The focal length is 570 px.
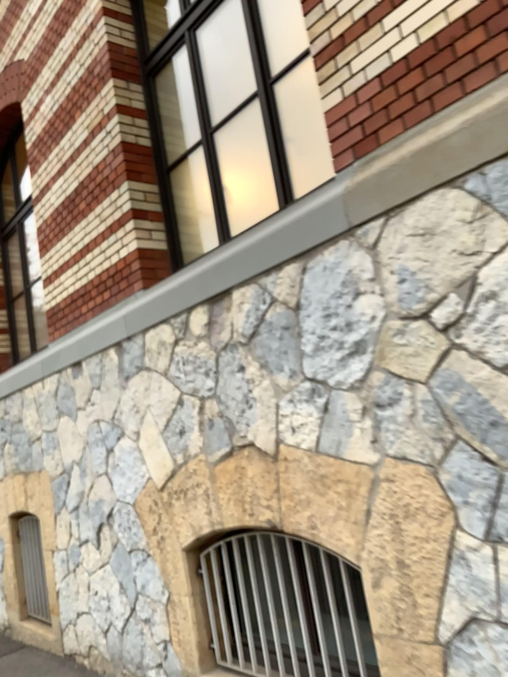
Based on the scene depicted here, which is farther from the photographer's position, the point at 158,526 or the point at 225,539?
the point at 158,526

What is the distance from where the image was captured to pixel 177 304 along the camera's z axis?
3.29 metres

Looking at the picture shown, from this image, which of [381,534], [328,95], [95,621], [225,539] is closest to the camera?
[381,534]

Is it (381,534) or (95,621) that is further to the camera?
(95,621)

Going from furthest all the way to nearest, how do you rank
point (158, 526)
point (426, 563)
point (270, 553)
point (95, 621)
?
1. point (95, 621)
2. point (158, 526)
3. point (270, 553)
4. point (426, 563)

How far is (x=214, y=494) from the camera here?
3047 mm

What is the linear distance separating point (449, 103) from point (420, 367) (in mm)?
969

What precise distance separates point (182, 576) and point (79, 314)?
2.26 meters

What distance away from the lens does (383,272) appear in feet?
7.18

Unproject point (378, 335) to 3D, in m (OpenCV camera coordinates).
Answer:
(0.49, 0.02, 2.21)

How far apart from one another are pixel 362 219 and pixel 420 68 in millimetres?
599

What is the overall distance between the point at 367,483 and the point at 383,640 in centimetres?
60

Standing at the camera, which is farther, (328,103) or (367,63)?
(328,103)

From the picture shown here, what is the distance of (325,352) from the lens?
7.91ft

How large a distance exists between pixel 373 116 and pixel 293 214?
54 centimetres

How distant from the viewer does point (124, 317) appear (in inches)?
148

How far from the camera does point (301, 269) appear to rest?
2527 mm

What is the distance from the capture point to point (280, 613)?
9.16 ft

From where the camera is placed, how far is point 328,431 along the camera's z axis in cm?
240

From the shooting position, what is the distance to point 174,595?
10.9ft

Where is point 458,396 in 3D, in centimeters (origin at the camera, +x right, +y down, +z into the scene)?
(71, 23, 196)

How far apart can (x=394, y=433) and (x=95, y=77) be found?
361 cm

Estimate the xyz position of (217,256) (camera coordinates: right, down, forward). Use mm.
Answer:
(-191, -399, 3035)
